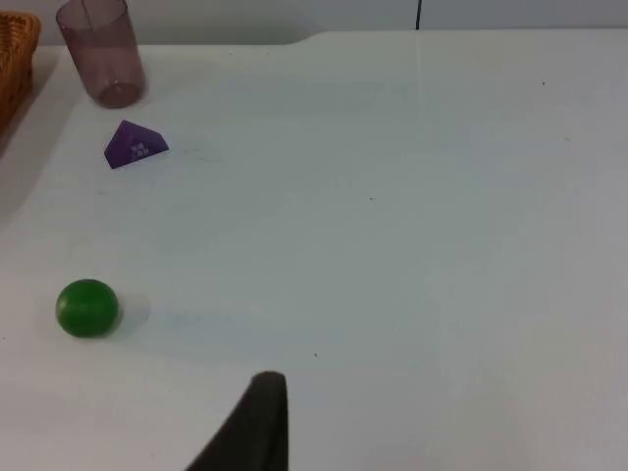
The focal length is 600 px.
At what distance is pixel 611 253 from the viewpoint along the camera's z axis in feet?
1.649

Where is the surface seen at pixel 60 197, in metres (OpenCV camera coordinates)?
(-0.237, -0.052, 0.567)

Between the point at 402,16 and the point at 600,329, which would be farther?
the point at 402,16

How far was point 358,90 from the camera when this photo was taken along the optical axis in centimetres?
66.0

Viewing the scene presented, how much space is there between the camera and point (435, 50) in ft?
2.312

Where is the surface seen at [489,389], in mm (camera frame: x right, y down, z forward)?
(125, 97, 427)

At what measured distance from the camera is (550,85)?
653 mm

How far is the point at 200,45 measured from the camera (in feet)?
2.395

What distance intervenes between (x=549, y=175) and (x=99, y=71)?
453 millimetres

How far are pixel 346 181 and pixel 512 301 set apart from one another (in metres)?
0.190

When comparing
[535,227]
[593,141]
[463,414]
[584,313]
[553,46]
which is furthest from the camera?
[553,46]

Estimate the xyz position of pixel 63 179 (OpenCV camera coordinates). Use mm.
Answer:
(-241, -71, 582)

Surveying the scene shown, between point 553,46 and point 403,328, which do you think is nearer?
point 403,328

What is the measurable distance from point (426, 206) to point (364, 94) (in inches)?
6.98

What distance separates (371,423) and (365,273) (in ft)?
0.430

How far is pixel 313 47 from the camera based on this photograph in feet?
2.353

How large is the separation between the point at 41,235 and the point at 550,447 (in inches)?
17.50

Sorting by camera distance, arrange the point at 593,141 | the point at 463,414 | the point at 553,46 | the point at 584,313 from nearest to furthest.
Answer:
the point at 463,414, the point at 584,313, the point at 593,141, the point at 553,46

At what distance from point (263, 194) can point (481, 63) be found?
0.313 metres

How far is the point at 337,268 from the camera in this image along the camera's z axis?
0.502m

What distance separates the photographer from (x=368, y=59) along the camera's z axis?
699 millimetres

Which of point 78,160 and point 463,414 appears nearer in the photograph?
point 463,414

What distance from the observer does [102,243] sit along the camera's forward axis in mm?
527
